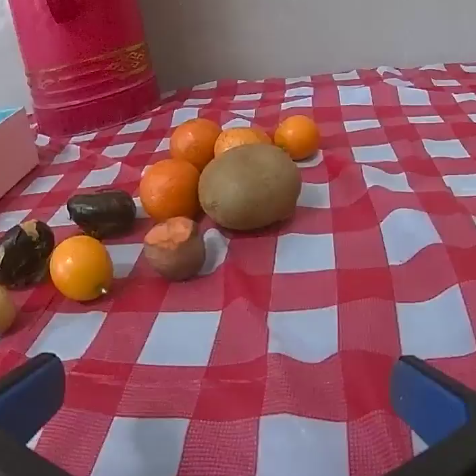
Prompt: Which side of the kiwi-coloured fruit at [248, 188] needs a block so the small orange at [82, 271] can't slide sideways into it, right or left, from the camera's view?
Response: Left

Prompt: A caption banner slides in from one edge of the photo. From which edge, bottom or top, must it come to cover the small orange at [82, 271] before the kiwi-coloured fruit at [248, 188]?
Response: Bottom

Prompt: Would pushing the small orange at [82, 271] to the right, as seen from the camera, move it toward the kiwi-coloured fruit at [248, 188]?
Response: Yes

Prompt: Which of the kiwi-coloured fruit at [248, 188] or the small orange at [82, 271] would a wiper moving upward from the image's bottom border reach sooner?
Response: The small orange

